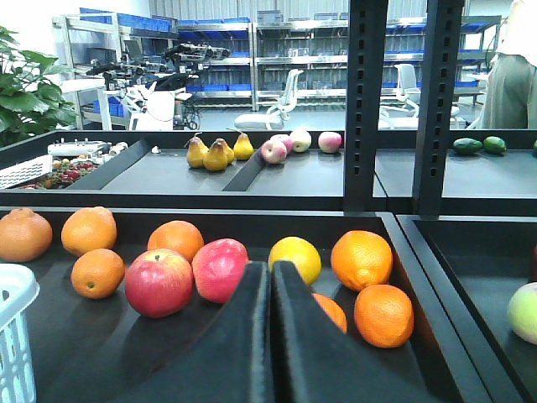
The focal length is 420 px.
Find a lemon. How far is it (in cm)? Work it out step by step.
Position in the image: (295, 249)
Edges: (271, 247), (321, 268)
Size in pixels = √((321 − 271)² + (268 − 247)²) = 54 px
Real size ≈ 8.2 cm
Distance = focal length × real size ÷ size in pixels = 420 × 8.2 ÷ 54 = 63.8 cm
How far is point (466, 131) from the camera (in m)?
1.410
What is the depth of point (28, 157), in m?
1.432
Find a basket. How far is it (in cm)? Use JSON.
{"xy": [19, 287], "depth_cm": 39.8}
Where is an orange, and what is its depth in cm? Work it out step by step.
Position in the image: (25, 230)
Edges: (26, 207), (26, 261)
Size in pixels = 261 − 207 = 54 px
Real size ≈ 9.6 cm
Distance = focal length × real size ÷ size in pixels = 420 × 9.6 ÷ 54 = 74.7 cm
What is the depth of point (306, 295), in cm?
9.6
